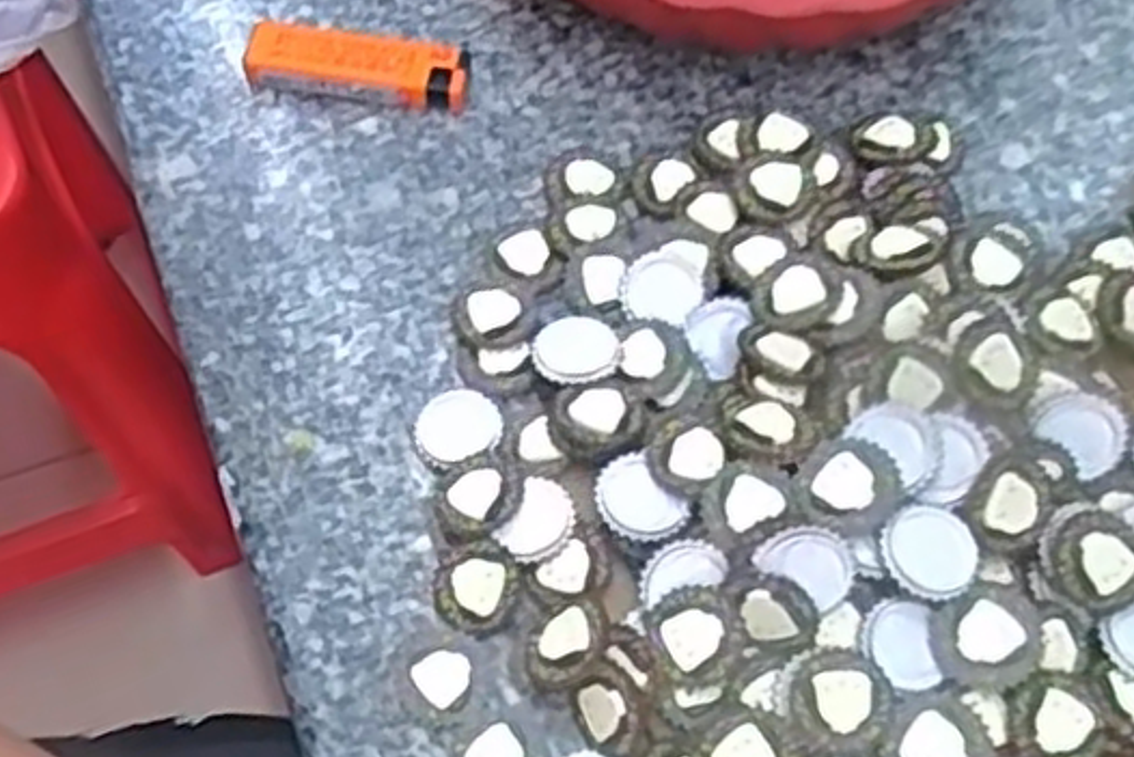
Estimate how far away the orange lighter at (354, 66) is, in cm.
46.7
